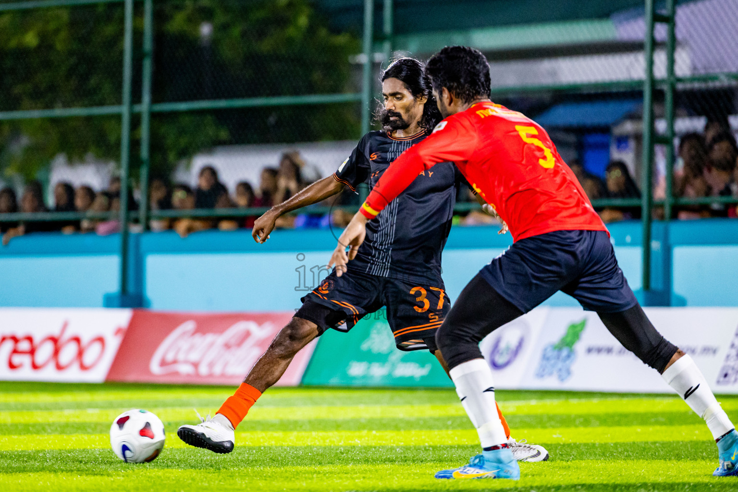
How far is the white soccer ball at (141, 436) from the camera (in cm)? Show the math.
Endpoints: (109, 436), (165, 436)
True size ≈ 28.5 cm
Apparent size = 165 - 109 = 56 px
Focal length ≈ 2050 px
Depth = focal length × true size / apparent size = 2050 × 28.5 / 56 = 1043.3 cm
